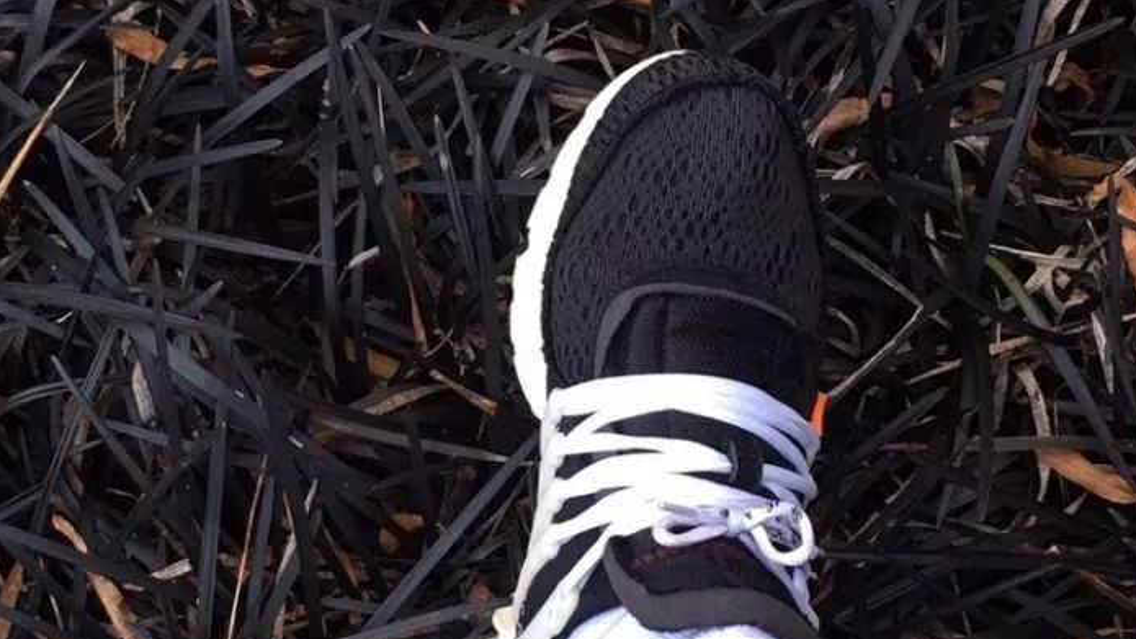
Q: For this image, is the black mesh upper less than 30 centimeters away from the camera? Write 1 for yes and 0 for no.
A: 0
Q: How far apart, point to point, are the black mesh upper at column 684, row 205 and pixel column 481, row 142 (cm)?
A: 7.7
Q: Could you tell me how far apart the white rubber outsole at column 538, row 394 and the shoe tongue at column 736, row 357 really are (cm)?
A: 7.2
